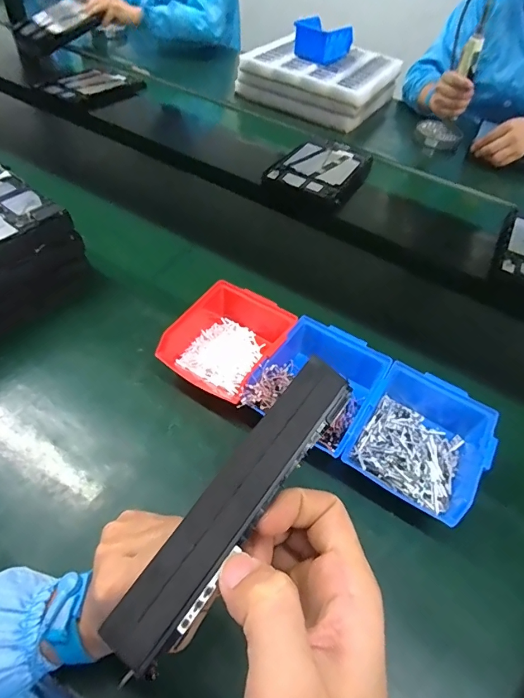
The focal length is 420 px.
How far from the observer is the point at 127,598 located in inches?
6.55

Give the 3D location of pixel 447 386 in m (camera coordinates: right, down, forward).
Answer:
(0.205, 0.042, 0.462)

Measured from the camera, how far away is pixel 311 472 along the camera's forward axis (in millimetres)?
447

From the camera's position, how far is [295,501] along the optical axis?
199 mm

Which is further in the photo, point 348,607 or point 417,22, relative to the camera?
point 417,22

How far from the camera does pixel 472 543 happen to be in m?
0.42

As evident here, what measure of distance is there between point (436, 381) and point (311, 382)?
0.31 metres

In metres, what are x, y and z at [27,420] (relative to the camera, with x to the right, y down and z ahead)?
(-0.263, 0.081, 0.469)

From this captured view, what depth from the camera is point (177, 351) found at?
517mm

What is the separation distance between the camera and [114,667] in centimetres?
33.1

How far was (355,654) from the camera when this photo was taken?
162 mm

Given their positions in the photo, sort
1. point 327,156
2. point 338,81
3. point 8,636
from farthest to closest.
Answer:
1. point 338,81
2. point 327,156
3. point 8,636

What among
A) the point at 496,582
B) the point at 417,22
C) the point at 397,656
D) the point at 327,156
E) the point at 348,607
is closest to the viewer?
the point at 348,607

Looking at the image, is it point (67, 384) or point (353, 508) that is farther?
point (67, 384)

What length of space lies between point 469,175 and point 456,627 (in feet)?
3.29

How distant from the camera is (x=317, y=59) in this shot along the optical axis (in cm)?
107.0

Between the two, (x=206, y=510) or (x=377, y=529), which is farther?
(x=377, y=529)

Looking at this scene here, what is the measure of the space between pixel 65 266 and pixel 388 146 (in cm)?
102.1

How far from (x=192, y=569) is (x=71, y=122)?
1.12 meters

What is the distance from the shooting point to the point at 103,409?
49.2 centimetres

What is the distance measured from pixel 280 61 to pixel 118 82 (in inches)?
16.54

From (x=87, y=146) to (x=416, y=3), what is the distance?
194.5cm

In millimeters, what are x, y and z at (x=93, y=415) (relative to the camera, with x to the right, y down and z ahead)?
(-196, 78, 486)
